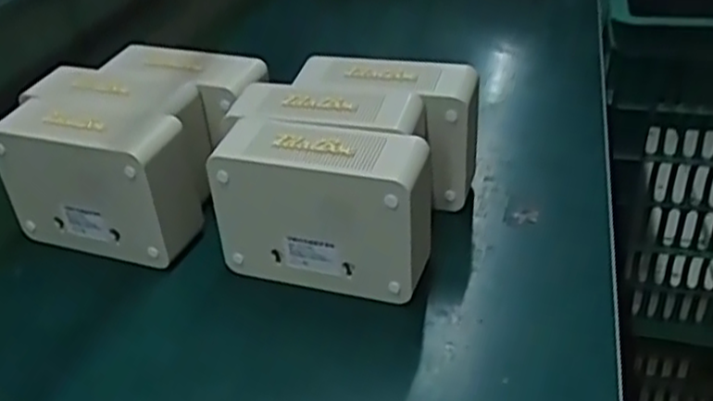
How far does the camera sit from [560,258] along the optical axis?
1.747 feet

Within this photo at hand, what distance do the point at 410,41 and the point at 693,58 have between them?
1.387ft

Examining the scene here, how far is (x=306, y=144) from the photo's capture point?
47.1cm

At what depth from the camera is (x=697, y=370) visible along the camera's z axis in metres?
0.935

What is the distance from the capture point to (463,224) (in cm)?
56.7

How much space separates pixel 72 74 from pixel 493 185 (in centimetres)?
35.1

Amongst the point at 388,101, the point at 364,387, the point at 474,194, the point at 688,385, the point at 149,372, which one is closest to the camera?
the point at 364,387

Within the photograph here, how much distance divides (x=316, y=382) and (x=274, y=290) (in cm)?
9.0

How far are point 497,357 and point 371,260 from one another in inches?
3.90

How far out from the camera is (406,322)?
484 mm

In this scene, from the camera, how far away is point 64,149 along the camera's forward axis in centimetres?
49.9

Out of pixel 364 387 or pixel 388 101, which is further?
pixel 388 101

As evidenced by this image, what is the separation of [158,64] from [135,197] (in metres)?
0.133

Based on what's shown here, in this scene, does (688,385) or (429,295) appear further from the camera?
(688,385)

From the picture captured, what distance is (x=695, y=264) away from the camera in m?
0.856

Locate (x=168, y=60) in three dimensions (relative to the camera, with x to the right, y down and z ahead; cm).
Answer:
(-15.3, -11.3, 59.0)

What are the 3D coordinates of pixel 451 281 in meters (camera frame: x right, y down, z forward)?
(0.066, 0.056, 0.513)

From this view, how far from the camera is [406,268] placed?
47.5cm

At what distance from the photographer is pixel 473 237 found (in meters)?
0.556

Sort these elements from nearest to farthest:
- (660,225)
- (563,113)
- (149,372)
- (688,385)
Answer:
1. (149,372)
2. (563,113)
3. (660,225)
4. (688,385)

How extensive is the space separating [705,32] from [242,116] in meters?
0.469

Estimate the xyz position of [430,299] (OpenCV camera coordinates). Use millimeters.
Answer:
(50, 67, 498)
